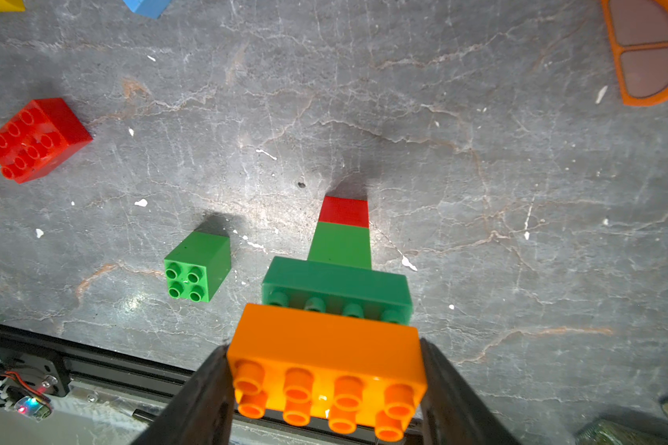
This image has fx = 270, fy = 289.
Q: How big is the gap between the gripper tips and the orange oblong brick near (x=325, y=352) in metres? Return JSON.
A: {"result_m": 0.012}
